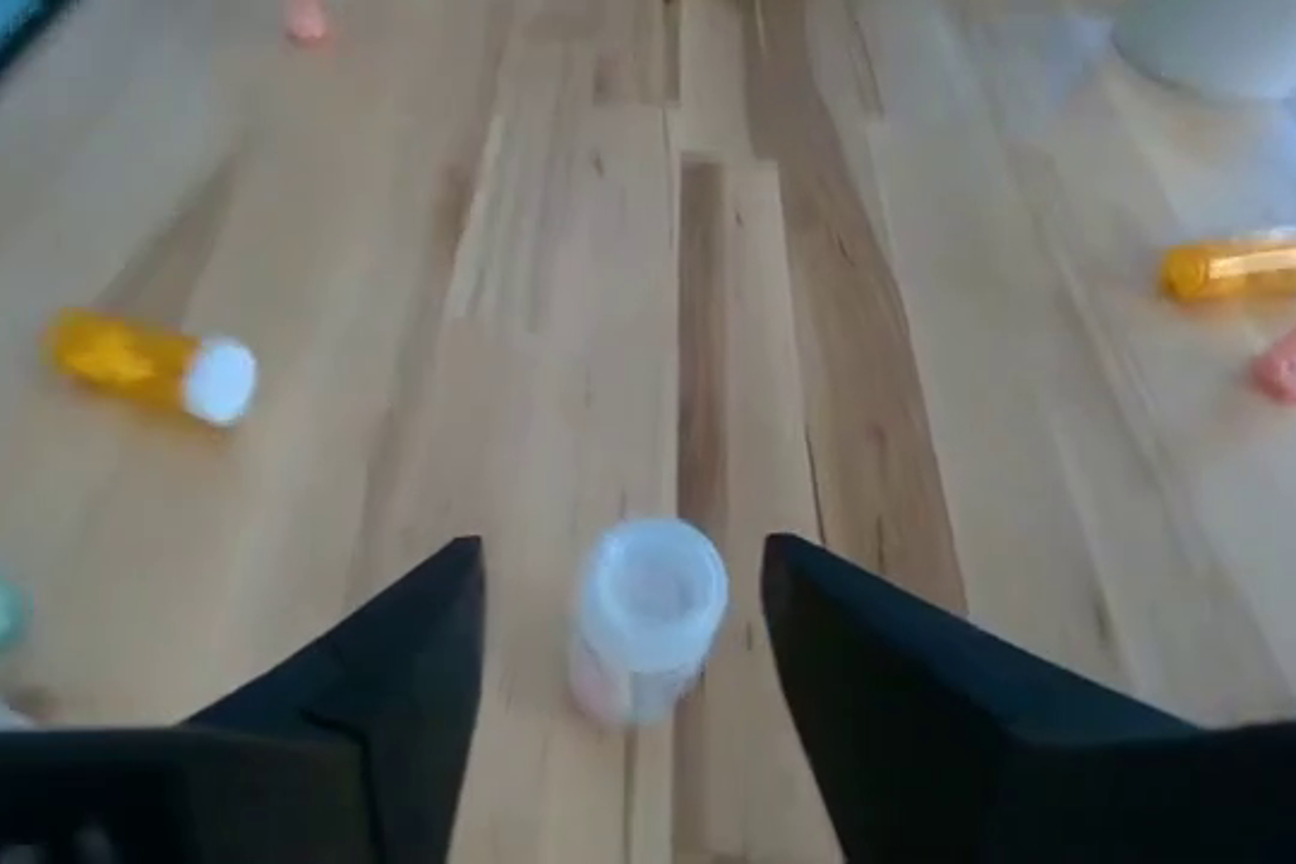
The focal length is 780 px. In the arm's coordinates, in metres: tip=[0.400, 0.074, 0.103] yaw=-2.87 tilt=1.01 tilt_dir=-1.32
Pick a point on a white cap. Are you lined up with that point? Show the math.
White cap: at (646, 618)
Going straight down, the gripper lands at: (587, 774)
Gap right in the image ≈ 0.009 m
Gap up in the image ≈ 0.016 m
Image right, in the arm's axes = (cos(yaw), sin(yaw)) = (cos(-2.87), sin(-2.87)) = (-0.963, -0.268)
Image up, in the arm's axes = (-sin(yaw), cos(yaw)) = (0.268, -0.963)
Move = gap right * image right + gap up * image up = 0.009 * (-0.963, -0.268) + 0.016 * (0.268, -0.963) = (-0.004, -0.018) m
New position = tip + move = (0.400, 0.074) + (-0.004, -0.018) = (0.396, 0.056) m
Length of the move = sqrt((-0.004)^2 + (-0.018)^2) = 0.018 m
Lined up (within 0.02 m)? 0.018 < 0.02, so yes
